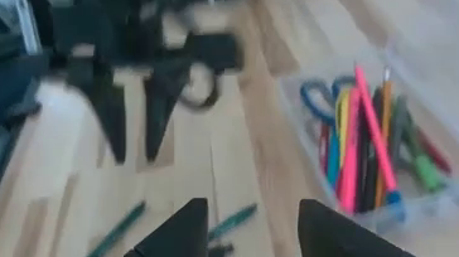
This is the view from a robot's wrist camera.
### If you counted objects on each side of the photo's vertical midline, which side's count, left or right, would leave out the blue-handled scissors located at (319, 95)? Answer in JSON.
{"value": "left"}

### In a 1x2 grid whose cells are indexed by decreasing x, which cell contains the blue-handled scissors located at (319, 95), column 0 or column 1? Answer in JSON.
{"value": "column 0"}

